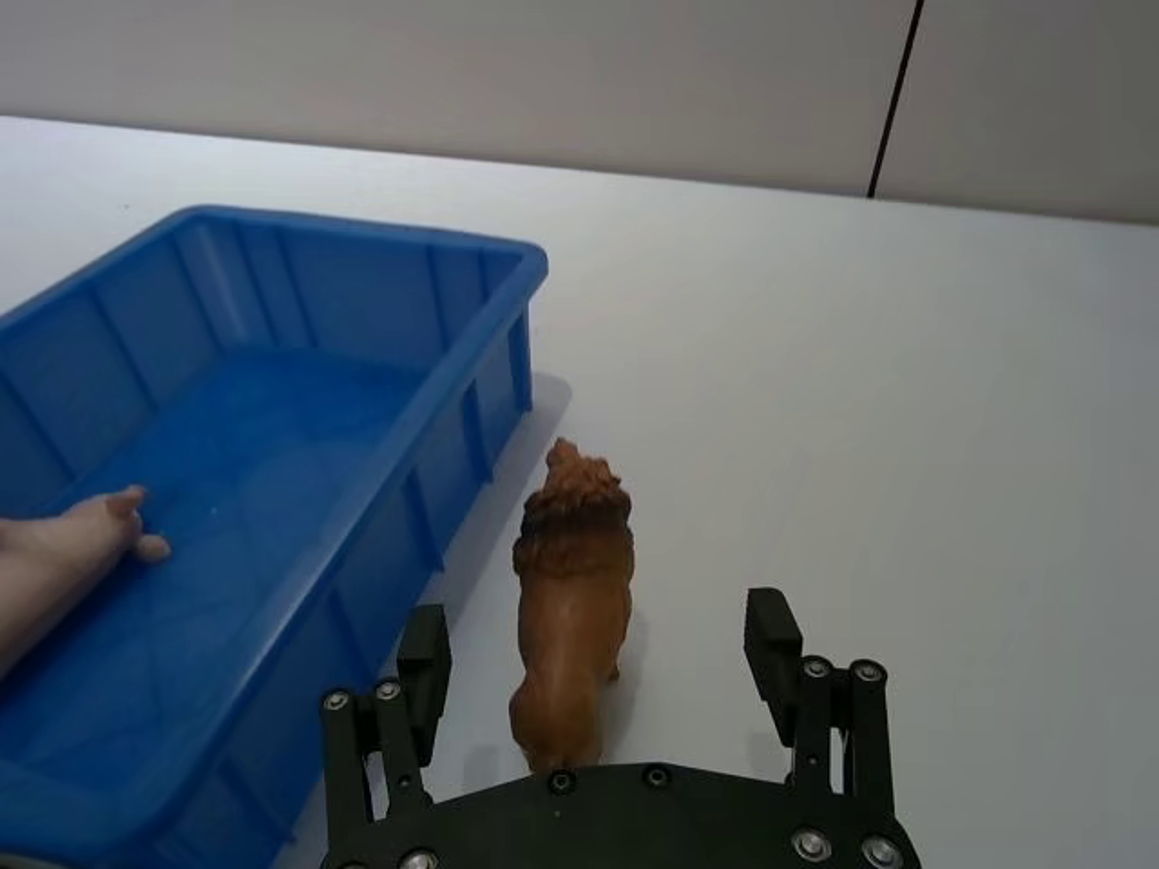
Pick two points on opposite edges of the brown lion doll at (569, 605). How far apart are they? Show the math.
Physical size ~ 3.1 cm
Endpoints: (519, 604), (631, 607)
Size in the image = sqrt((631 - 519)**2 + (607 - 604)**2) = 112 px
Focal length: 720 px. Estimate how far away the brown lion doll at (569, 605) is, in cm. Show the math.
Depth = focal length * physical size / size in the image = 720 * 3.1 / 112 = 19.9 cm
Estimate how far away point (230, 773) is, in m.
0.159
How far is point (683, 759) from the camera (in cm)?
20.9
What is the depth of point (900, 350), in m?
0.355
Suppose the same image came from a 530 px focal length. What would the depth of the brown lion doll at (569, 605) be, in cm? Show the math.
Depth = focal length * physical size / size in the image = 530 * 3.1 / 112 = 14.7 cm
